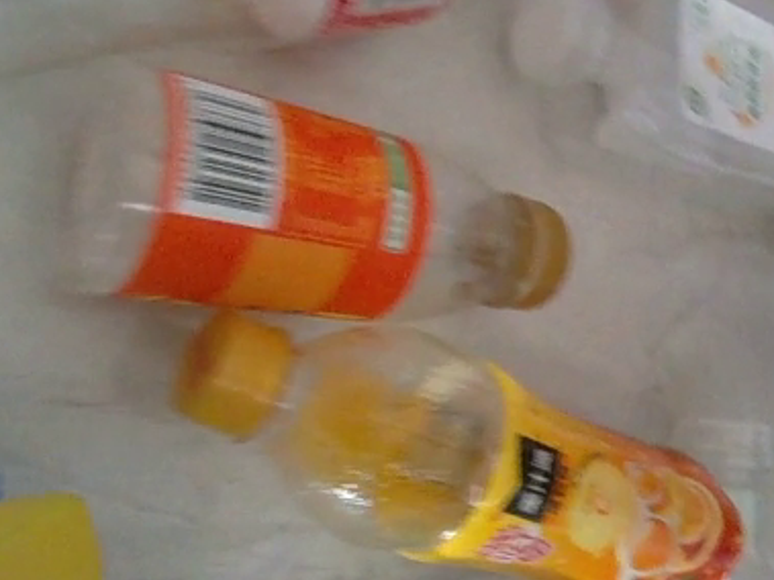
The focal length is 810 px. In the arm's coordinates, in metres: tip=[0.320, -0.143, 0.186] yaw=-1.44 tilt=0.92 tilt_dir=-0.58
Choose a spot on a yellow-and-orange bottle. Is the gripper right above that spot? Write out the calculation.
Yellow-and-orange bottle: pixel (503, 485)
Where the gripper would land: (94, 452)
Offset right in the image ~ 0.091 m
Offset up in the image ~ -0.010 m
Image right, in the arm's axes = (cos(yaw), sin(yaw)) = (cos(-1.44), sin(-1.44)) = (0.130, -0.991)
Image up, in the arm's axes = (-sin(yaw), cos(yaw)) = (0.991, 0.130)
Move = offset right * image right + offset up * image up = 0.091 * (0.130, -0.991) + (-0.010) * (0.991, 0.130) = (0.002, -0.091) m
New position = tip + move = (0.320, -0.143) + (0.002, -0.091) = (0.322, -0.234) m
Length of the move = sqrt(0.002**2 + (-0.091)**2) = 0.091 m
Lined up (within 0.02 m)? 0.091 >= 0.02, so no
